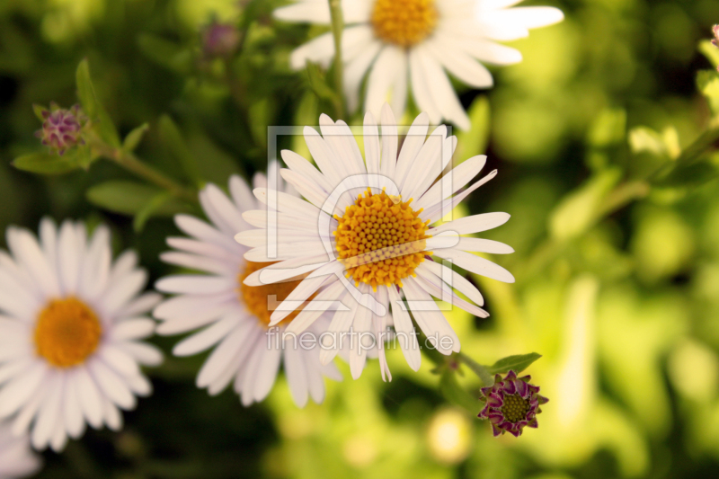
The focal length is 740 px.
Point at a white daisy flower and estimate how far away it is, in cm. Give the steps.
Position in the image: (376, 234)
Edges: (306, 128), (457, 350)
Span in the image = √((457 - 306)² + (350 - 128)²) = 268 px
Physical span ≈ 3.4 cm
Distance from the camera = focal length × physical span / span in the image = 740 × 3.4 / 268 = 9.4 cm
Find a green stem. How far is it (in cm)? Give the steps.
Position in the image: (146, 172)
Edges: (93, 145), (197, 199)
Span in the image = √((197 - 93)² + (199 - 145)²) = 117 px
Physical span ≈ 1.8 cm
Distance from the camera = focal length × physical span / span in the image = 740 × 1.8 / 117 = 11.4 cm
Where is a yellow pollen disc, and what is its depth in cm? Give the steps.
Position in the image: (380, 239)
Edges: (368, 189), (388, 285)
Span in the image = √((388 - 368)² + (285 - 189)²) = 98 px
Physical span ≈ 1.2 cm
Distance from the camera = focal length × physical span / span in the image = 740 × 1.2 / 98 = 9.1 cm
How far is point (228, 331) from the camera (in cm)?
10.9
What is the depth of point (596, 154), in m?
0.13
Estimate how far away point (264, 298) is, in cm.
10.7
